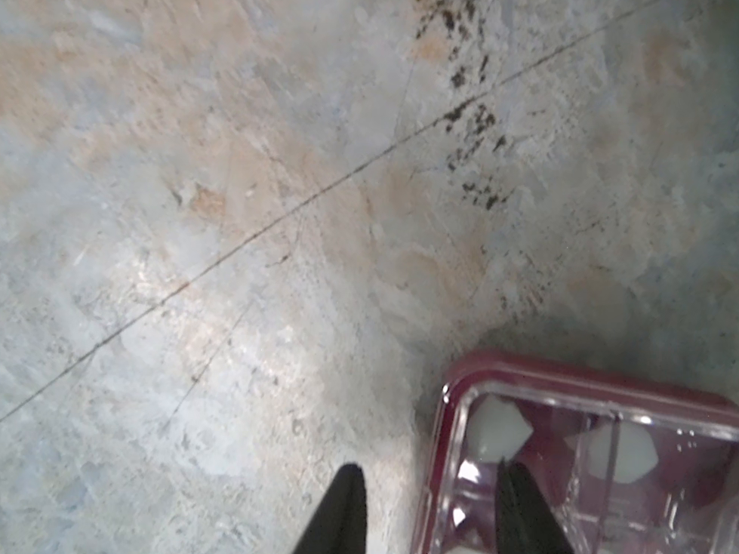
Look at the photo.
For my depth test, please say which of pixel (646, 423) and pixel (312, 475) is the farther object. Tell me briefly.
Probably pixel (312, 475).
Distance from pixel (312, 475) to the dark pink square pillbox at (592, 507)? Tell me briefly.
Best guess: 6.3 centimeters.
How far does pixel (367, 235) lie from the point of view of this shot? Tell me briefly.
Close to 11.5 centimeters.
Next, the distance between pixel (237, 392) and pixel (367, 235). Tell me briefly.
4.6 centimeters or so.
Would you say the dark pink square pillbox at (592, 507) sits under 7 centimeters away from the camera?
no
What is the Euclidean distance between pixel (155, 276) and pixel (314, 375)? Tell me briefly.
About 4.2 centimeters apart.
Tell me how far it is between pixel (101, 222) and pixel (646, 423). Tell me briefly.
Approximately 12.5 centimeters.
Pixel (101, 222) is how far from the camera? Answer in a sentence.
Its depth is about 12.1 centimeters.
